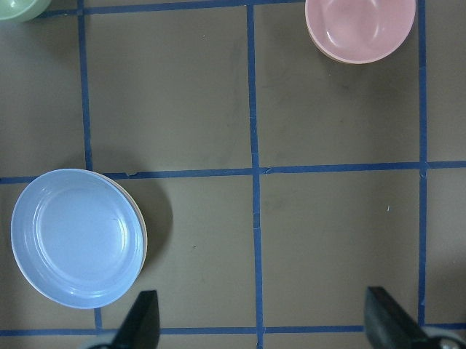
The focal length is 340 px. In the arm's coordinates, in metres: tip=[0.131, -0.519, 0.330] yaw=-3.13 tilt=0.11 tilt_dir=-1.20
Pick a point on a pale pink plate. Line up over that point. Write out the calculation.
Pale pink plate: pixel (357, 32)
Going straight down, the gripper lands at: (253, 212)
Gap right in the image ≈ 0.149 m
Gap up in the image ≈ 0.249 m
Image right, in the arm's axes = (cos(yaw), sin(yaw)) = (cos(-3.13), sin(-3.13)) = (-1.000, -0.012)
Image up, in the arm's axes = (-sin(yaw), cos(yaw)) = (0.012, -1.000)
Move = gap right × image right + gap up × image up = 0.149 × (-1.000, -0.012) + 0.249 × (0.012, -1.000) = (-0.146, -0.251) m
Target = tip + move = (0.131, -0.519) + (-0.146, -0.251) = (-0.015, -0.770) m
Length of the move = √((-0.146)² + (-0.251)²) = 0.290 m
Lined up before the move (within 0.02 m)? 0.290 ≥ 0.02, so no
